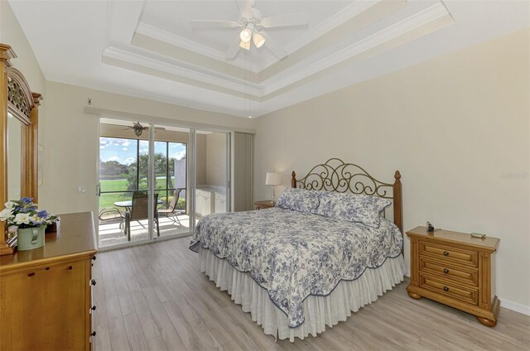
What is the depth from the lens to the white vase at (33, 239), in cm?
134.6
